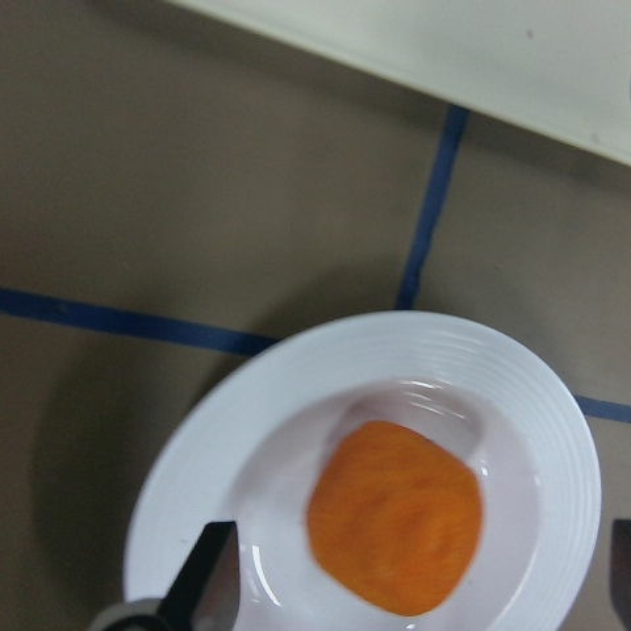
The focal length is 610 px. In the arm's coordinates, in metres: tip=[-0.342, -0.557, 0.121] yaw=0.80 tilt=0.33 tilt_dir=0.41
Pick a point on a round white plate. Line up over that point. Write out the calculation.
Round white plate: pixel (448, 377)
Spot straight below the gripper: (328, 402)
Offset right in the picture ≈ 0.054 m
Offset up in the picture ≈ 0.005 m
Picture right, in the arm's axes = (cos(yaw), sin(yaw)) = (cos(0.80), sin(0.80)) = (0.697, 0.717)
Picture up, in the arm's axes = (-sin(yaw), cos(yaw)) = (-0.717, 0.697)
Move = offset right · picture right + offset up · picture up = 0.054 · (0.697, 0.717) + 0.005 · (-0.717, 0.697) = (0.034, 0.042) m
Target = tip + move = (-0.342, -0.557) + (0.034, 0.042) = (-0.308, -0.515) m
Distance to move = √(0.034² + 0.042²) = 0.054 m
Lined up to begin with (within 0.02 m)? 0.054 ≥ 0.02, so no
